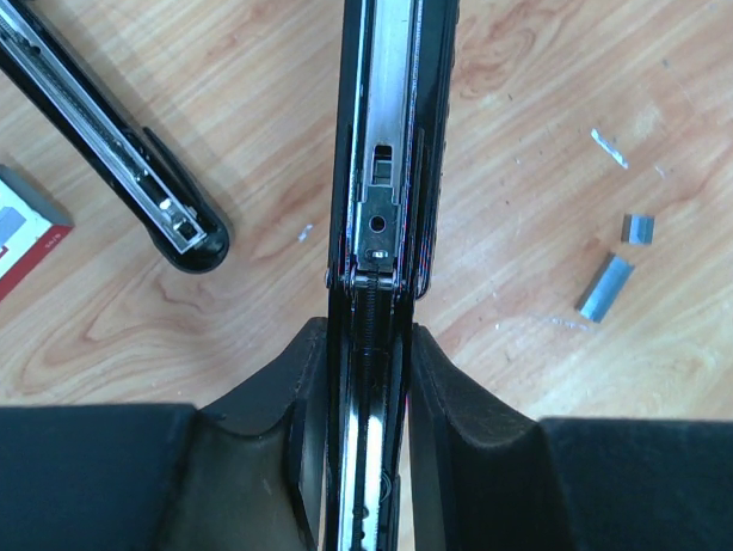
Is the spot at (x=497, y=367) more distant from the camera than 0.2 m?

Yes.

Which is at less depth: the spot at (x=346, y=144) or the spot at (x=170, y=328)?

The spot at (x=346, y=144) is closer.

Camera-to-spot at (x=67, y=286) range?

Maybe 0.211 m.

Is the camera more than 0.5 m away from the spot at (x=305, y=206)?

No.

